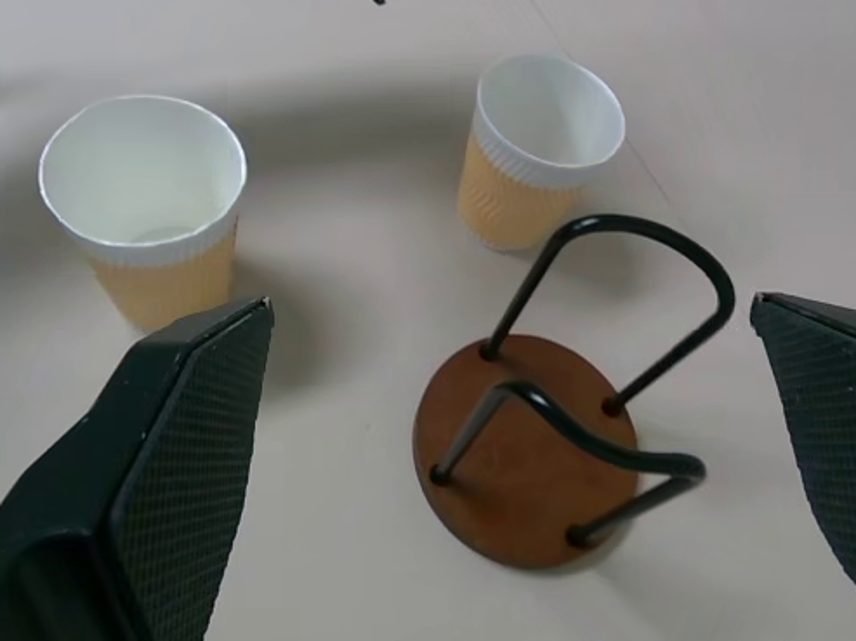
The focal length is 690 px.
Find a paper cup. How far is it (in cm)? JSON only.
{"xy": [143, 172], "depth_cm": 29.5}
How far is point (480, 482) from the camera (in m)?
0.30
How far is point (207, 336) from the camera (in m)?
0.08
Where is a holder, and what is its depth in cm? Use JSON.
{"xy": [532, 499], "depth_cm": 30.3}
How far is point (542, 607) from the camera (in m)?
0.29
